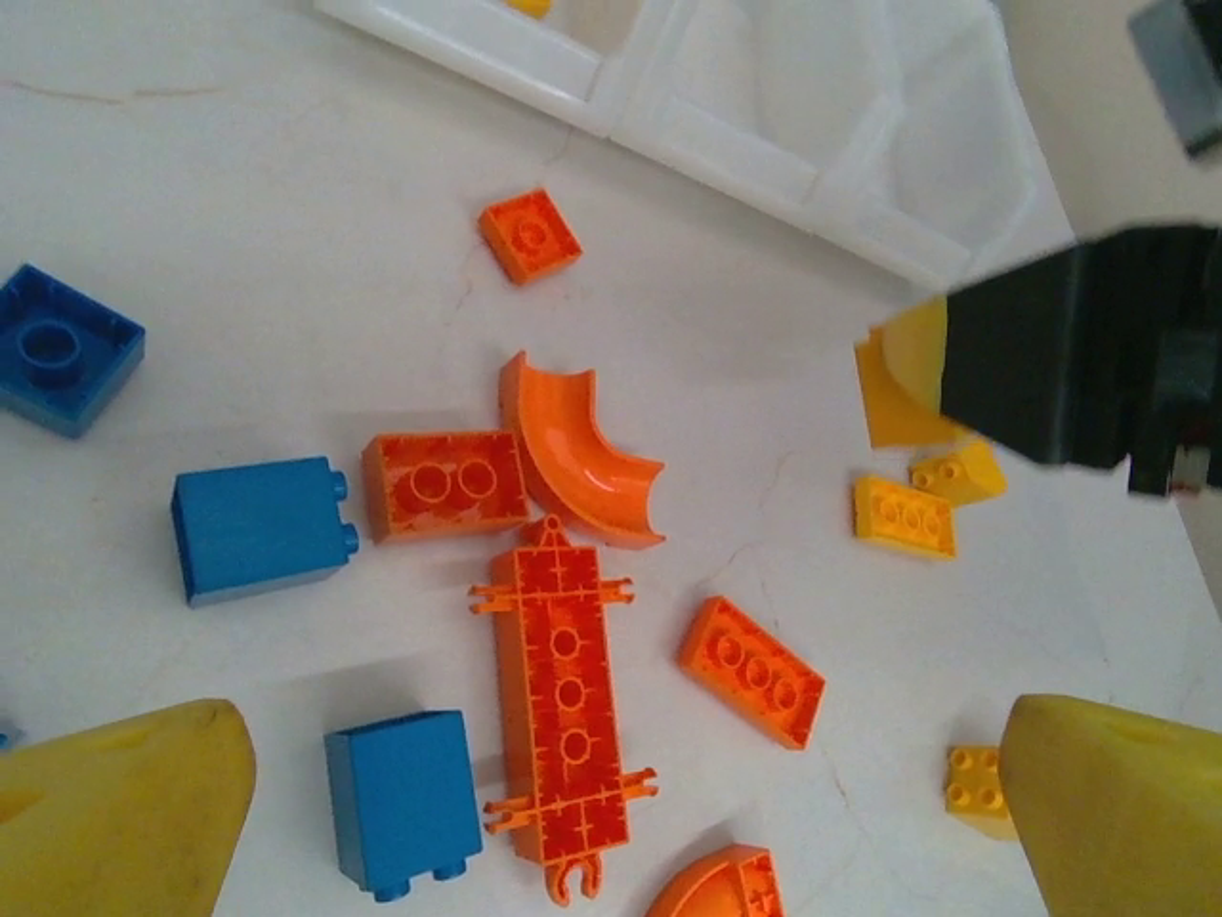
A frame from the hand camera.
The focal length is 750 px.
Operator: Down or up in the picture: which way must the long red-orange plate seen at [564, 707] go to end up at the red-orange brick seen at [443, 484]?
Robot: Up.
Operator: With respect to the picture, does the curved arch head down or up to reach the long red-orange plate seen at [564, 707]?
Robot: Down.
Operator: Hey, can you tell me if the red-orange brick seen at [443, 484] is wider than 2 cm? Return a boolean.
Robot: True
